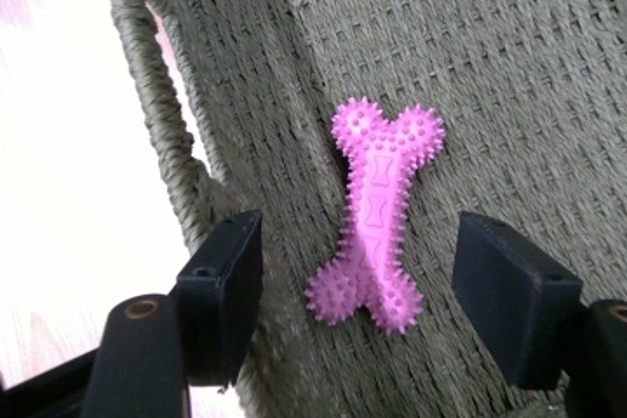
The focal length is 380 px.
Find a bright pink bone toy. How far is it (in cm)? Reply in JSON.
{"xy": [380, 229], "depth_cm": 18.6}
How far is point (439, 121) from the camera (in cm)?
19.0
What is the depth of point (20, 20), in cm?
25.8
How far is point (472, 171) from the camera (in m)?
0.211
